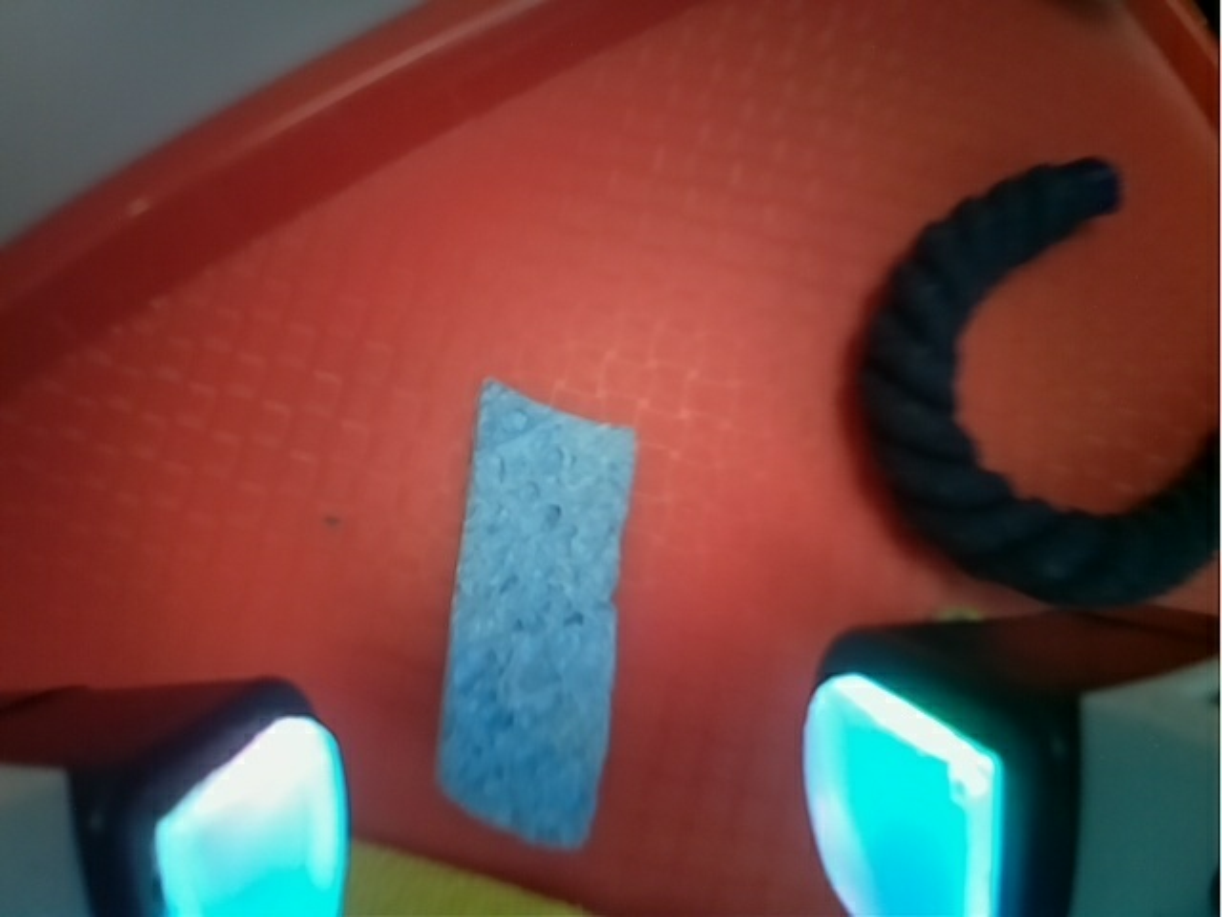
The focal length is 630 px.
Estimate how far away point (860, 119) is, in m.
0.128
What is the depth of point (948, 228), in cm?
11.9
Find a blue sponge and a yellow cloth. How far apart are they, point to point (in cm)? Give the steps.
Blue sponge: pixel (531, 619), depth ≈ 10.2 cm
Yellow cloth: pixel (396, 883), depth ≈ 10.9 cm
Gap in the image plane ≈ 5.6 cm
Depth gap = 10.9 − 10.2 = 0.7 cm
Distance = √(gap in the image plane² + depth gap²) = √(5.6² + 0.7²) = 5.6 cm
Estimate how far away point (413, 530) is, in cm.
11.8
